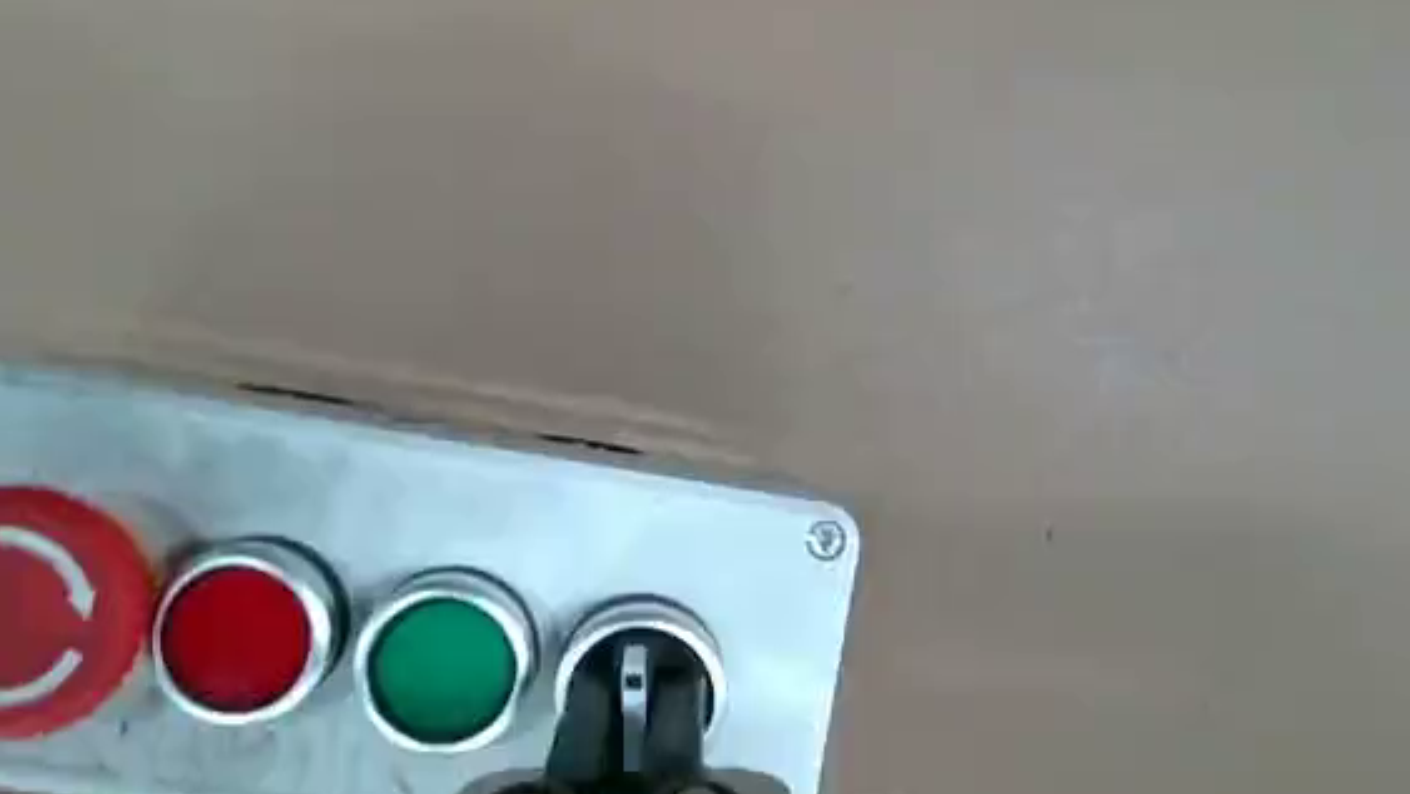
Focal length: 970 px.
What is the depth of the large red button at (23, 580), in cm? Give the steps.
Actual span ≈ 3.8 cm
Endpoints: (23, 487), (23, 737)
Span in pixels = 737 - 487 = 250 px
Depth = focal length × actual span / span in pixels = 970 × 3.8 / 250 = 14.7 cm
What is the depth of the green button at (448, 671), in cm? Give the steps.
Actual span ≈ 2.3 cm
Endpoints: (369, 671), (514, 671)
Span in pixels = 514 - 369 = 145 px
Depth = focal length × actual span / span in pixels = 970 × 2.3 / 145 = 15.4 cm
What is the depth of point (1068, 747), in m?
0.25
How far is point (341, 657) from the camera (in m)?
0.16
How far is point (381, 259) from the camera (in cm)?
23.2
